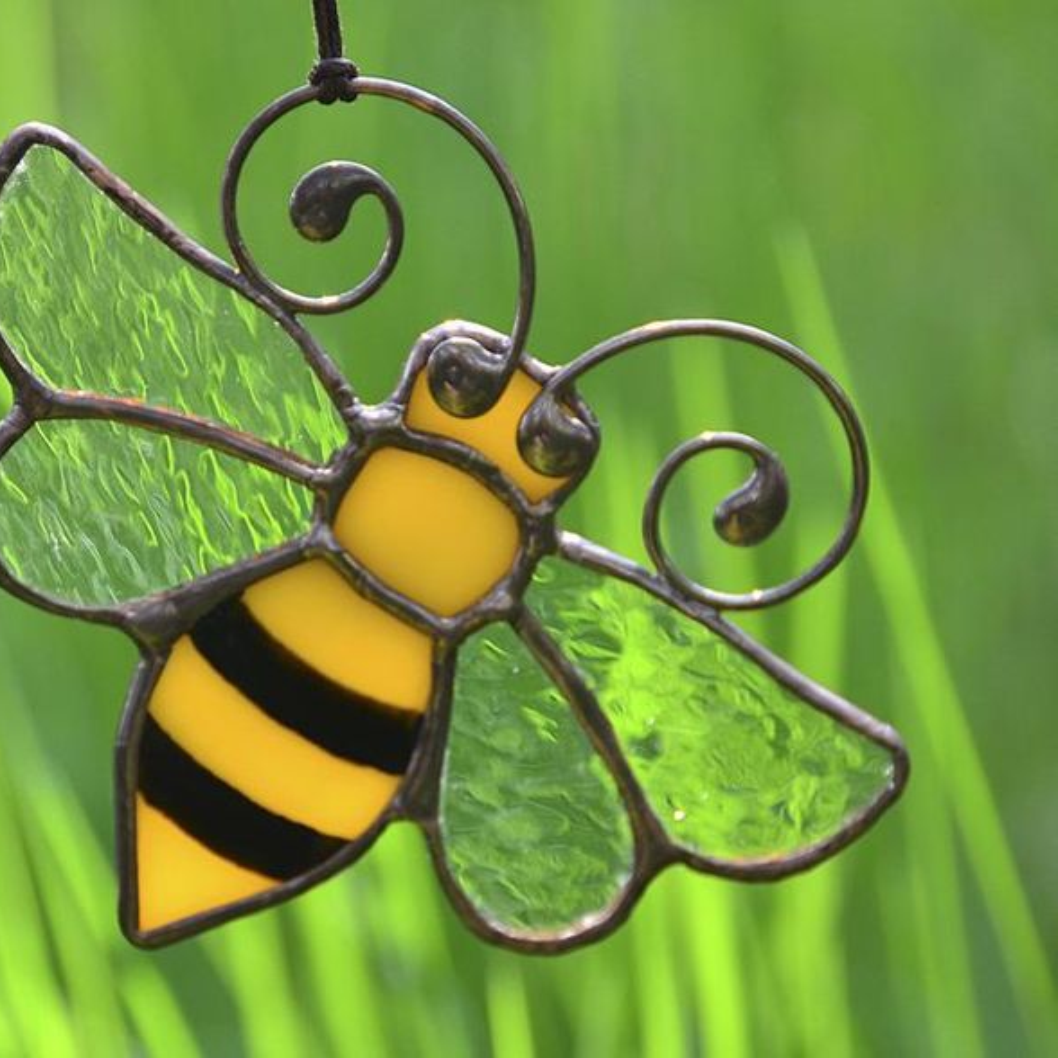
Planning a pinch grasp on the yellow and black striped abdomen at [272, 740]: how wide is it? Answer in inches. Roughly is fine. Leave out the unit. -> 1
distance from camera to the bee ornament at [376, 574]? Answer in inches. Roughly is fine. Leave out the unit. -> 13
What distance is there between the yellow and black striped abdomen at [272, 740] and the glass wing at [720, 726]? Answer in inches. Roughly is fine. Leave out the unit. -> 2
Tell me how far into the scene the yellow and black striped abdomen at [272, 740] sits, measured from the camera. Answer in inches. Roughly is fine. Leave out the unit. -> 13
